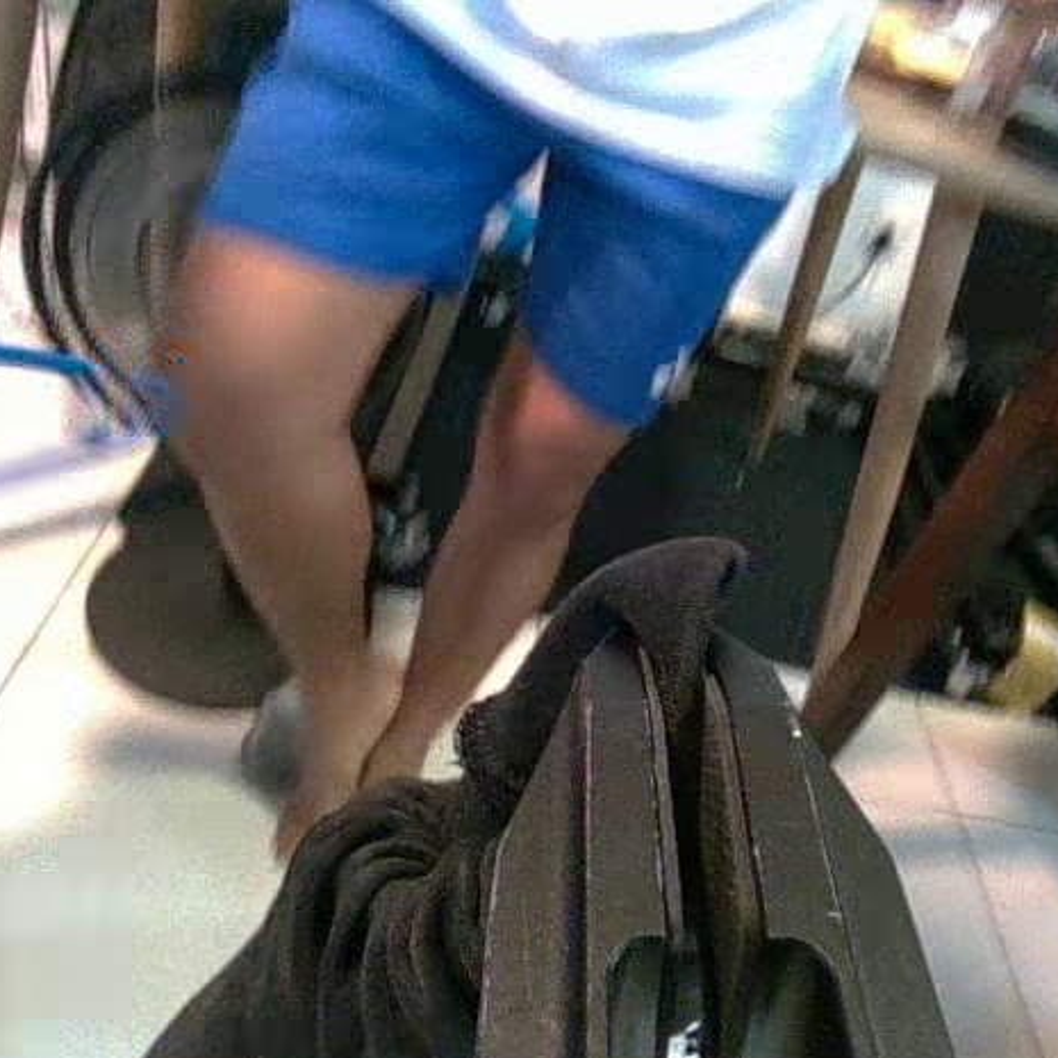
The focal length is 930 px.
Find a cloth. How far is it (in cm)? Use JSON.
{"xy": [369, 158], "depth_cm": 51.9}
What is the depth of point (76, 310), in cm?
75.8
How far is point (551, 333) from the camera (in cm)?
63.8
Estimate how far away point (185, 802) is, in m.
0.874
